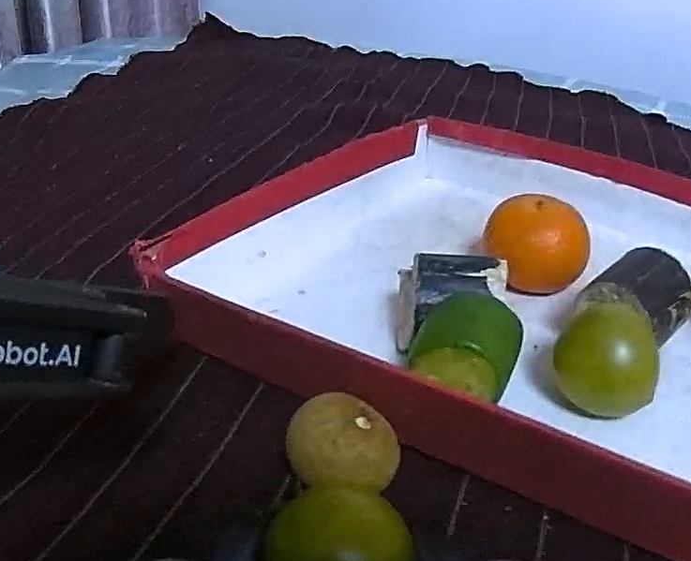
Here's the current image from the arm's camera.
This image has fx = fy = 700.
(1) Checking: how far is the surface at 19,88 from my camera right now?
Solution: It's roughly 0.661 m from the lens.
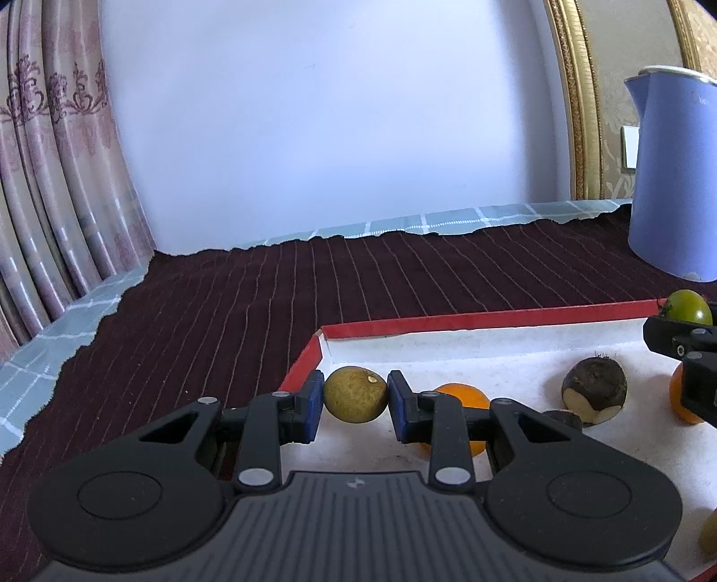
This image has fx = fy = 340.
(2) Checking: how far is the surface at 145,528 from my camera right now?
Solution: It's roughly 0.039 m from the lens.
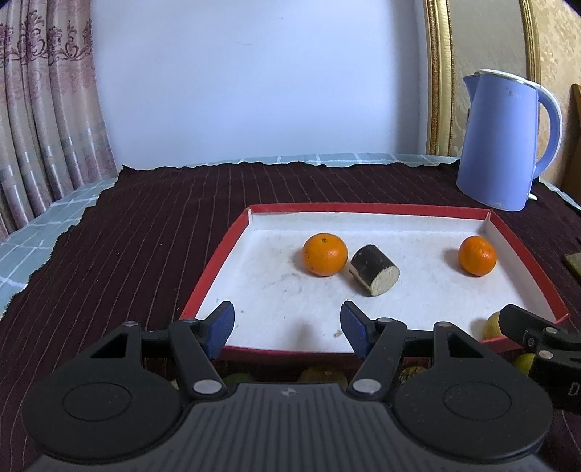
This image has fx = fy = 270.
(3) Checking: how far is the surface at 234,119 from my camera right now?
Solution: It's roughly 0.841 m from the lens.
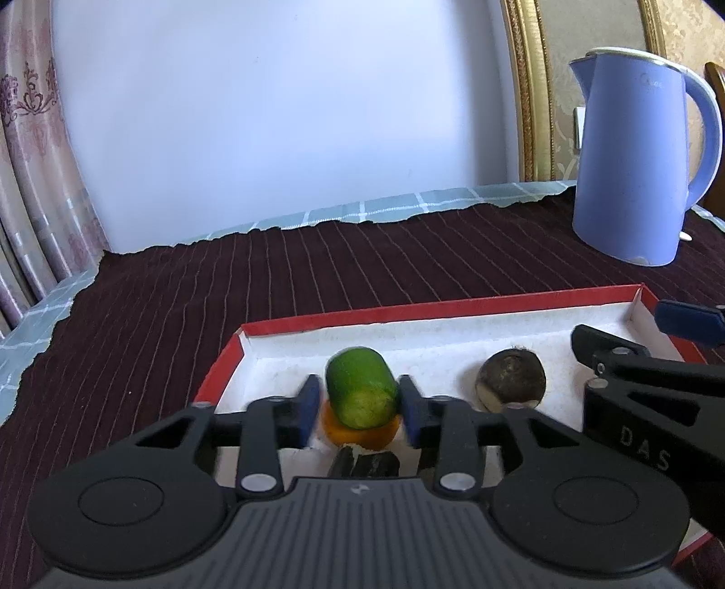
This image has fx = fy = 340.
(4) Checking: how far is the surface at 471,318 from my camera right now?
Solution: It's roughly 0.222 m from the lens.
